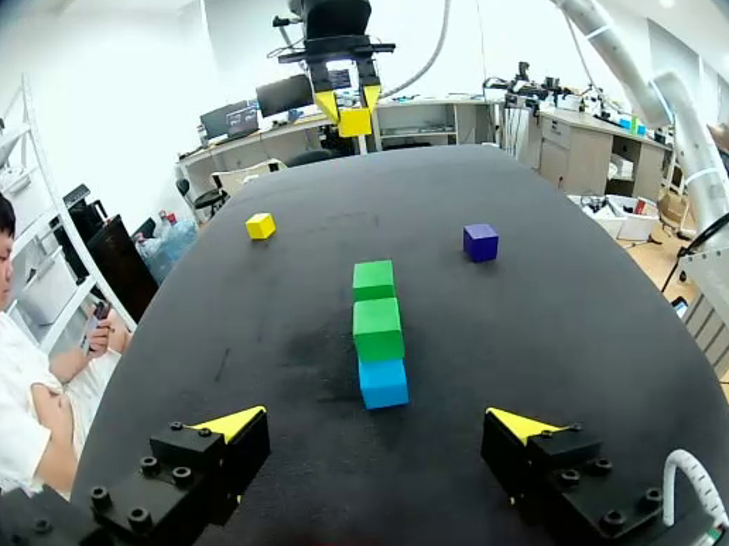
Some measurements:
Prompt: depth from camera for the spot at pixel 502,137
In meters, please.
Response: Approximately 2.341 meters.

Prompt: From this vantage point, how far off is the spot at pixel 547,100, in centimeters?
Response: I'd say 164.8 centimeters.

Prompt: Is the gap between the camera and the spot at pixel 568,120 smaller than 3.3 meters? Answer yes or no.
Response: Yes.

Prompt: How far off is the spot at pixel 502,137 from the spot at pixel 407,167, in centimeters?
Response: I get 233.6 centimeters.

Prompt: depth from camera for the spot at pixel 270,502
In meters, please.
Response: About 0.146 meters.

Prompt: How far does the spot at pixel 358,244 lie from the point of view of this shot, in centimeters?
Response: Maybe 37.9 centimeters.

